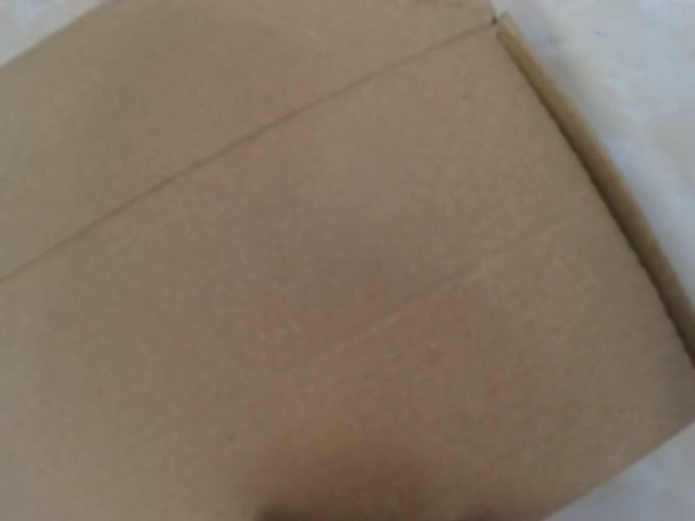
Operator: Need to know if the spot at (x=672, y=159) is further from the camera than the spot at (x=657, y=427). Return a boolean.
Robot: True
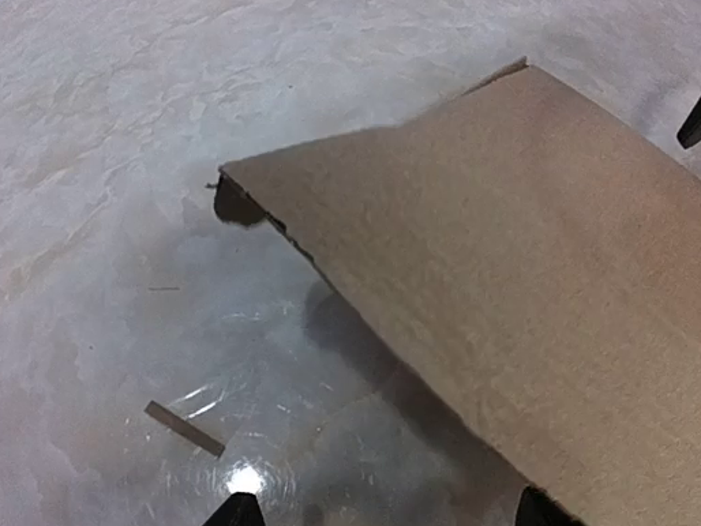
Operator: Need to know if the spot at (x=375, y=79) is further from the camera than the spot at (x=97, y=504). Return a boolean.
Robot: True
